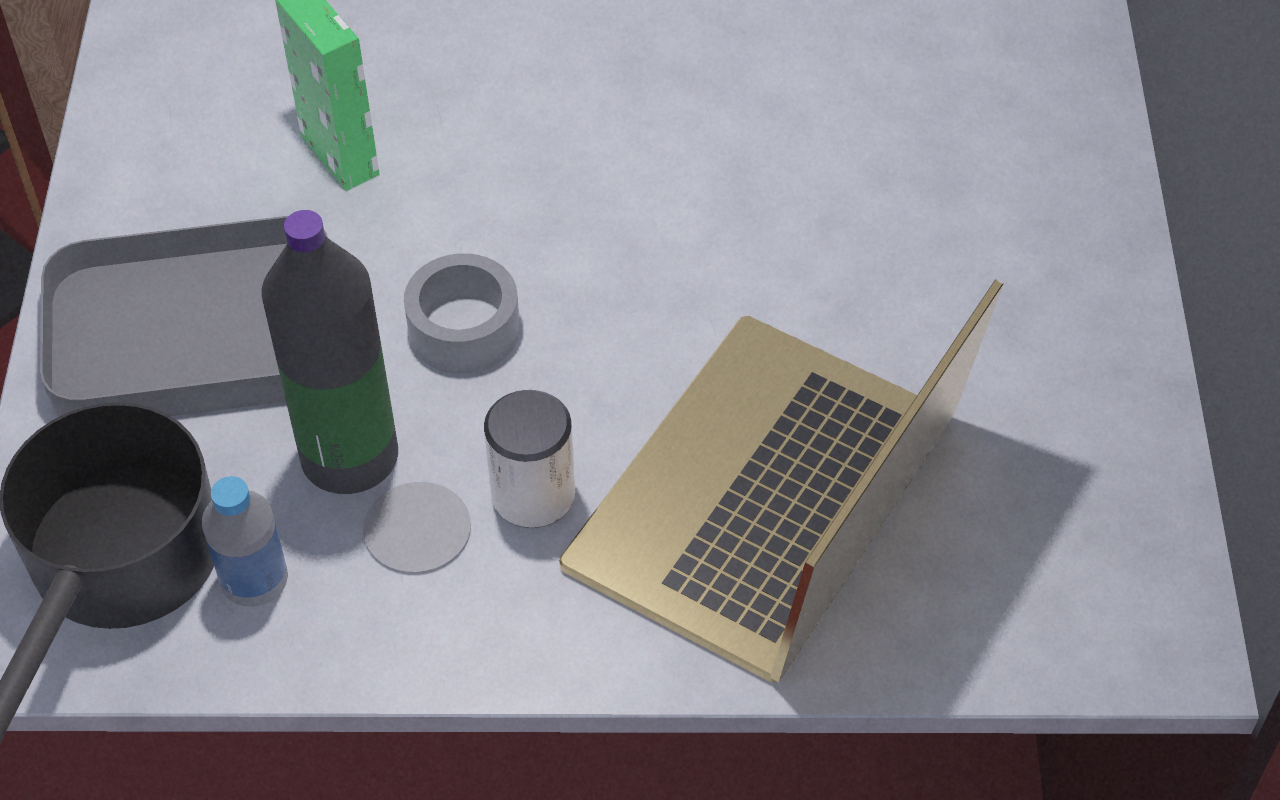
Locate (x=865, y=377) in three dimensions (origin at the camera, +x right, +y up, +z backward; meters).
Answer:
(0.205, 0.020, -1.955)

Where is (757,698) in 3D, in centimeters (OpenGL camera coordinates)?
(9.7, -24.6, -177.4)

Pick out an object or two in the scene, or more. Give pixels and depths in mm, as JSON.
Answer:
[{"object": "coaster", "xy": [417, 528], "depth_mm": 1870}]

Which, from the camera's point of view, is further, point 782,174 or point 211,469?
point 782,174

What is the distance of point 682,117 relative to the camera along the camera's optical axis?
7.102 feet

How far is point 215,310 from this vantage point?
201.7 cm

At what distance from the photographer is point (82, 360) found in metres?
1.983

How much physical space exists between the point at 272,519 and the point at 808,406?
0.492 meters

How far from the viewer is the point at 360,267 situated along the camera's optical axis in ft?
5.688

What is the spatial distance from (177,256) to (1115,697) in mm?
960

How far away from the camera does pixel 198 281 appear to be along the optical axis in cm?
203.8

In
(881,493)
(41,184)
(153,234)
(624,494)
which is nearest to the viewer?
(881,493)

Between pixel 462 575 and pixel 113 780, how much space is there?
1112mm

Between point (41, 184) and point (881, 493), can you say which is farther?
point (41, 184)

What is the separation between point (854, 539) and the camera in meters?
1.743

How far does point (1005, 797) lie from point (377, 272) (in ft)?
3.876

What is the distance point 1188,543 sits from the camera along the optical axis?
1.861 metres

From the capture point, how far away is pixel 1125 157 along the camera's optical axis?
2.129 m
